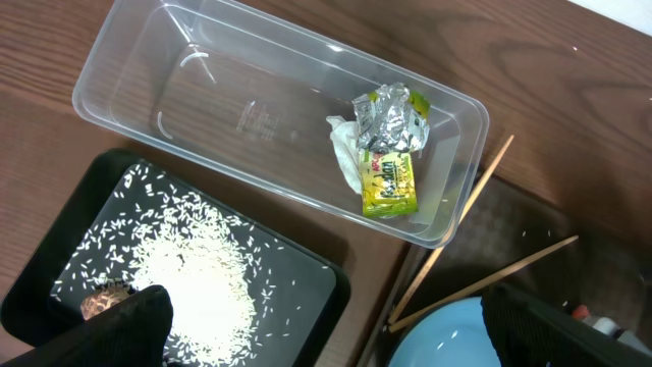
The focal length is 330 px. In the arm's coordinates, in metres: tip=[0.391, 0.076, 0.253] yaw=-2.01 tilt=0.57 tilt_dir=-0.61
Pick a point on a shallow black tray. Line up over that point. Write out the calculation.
Shallow black tray: pixel (37, 317)
Where the gripper would land: (300, 242)
Gap right in the image ≈ -0.249 m
Gap up in the image ≈ -0.072 m
Image right, in the arm's axes = (cos(yaw), sin(yaw)) = (cos(-2.01), sin(-2.01)) = (-0.425, -0.905)
Image up, in the arm's axes = (-sin(yaw), cos(yaw)) = (0.905, -0.425)
Move = gap right × image right + gap up × image up = -0.249 × (-0.425, -0.905) + (-0.072) × (0.905, -0.425) = (0.041, 0.256) m
Goal = tip + move = (0.391, 0.076) + (0.041, 0.256) = (0.432, 0.332) m
Length of the move = √(0.041² + 0.256²) = 0.259 m
Lined up before the move (within 0.02 m)? 0.259 ≥ 0.02, so no
